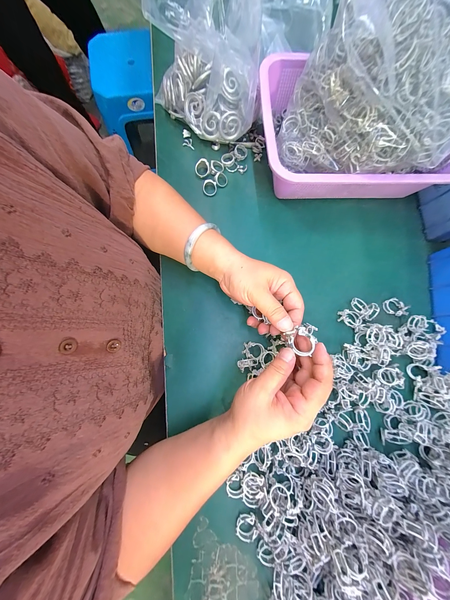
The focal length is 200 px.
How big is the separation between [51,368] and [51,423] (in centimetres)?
4.0

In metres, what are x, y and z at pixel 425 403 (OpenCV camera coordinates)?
(0.294, 0.152, 0.289)

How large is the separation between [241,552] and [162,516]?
0.460 ft

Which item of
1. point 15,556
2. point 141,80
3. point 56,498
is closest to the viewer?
point 15,556

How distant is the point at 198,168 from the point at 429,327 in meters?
0.449

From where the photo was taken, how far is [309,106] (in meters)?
0.273

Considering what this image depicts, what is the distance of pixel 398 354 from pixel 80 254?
0.432m

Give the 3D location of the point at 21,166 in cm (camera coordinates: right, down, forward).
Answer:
(-14.7, -9.6, 14.2)

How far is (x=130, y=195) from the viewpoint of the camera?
238mm

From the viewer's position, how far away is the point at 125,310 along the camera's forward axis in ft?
0.676

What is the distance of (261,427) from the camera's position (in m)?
0.180

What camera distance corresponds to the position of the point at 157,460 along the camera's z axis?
22.6 cm

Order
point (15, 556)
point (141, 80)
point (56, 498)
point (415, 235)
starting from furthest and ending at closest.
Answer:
1. point (141, 80)
2. point (415, 235)
3. point (56, 498)
4. point (15, 556)

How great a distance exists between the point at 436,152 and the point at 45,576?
21.55 inches

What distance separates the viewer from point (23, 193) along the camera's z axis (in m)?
0.143

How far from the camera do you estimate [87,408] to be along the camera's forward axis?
0.169m

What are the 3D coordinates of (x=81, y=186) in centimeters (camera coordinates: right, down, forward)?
(-14.5, -11.4, 19.9)

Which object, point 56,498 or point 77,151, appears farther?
point 77,151

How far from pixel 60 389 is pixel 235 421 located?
0.504 feet

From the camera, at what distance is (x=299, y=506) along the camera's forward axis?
0.240m

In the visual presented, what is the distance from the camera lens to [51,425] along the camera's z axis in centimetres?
14.8

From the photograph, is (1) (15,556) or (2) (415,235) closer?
(1) (15,556)

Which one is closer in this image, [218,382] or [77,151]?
[77,151]
